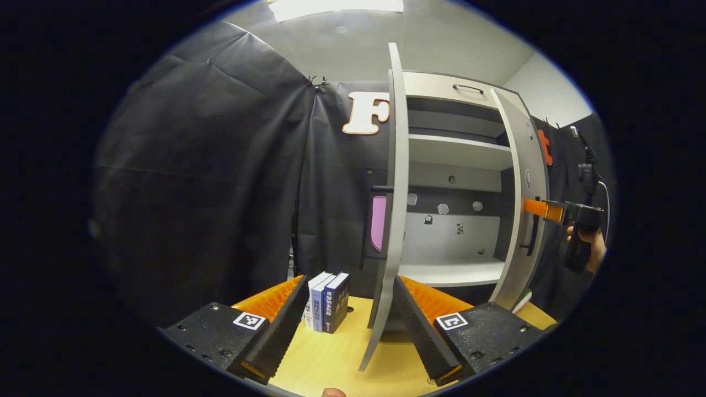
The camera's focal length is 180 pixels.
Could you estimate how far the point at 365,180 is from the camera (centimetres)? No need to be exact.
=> That's 73 cm.
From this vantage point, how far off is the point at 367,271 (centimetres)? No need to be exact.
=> It's about 74 cm away.
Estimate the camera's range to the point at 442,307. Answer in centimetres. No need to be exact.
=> About 8 cm from the camera.
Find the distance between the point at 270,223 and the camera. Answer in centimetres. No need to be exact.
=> Somewhere near 64 cm.
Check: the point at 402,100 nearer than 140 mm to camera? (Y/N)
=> N
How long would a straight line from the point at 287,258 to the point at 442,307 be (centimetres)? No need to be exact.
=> Close to 71 cm.
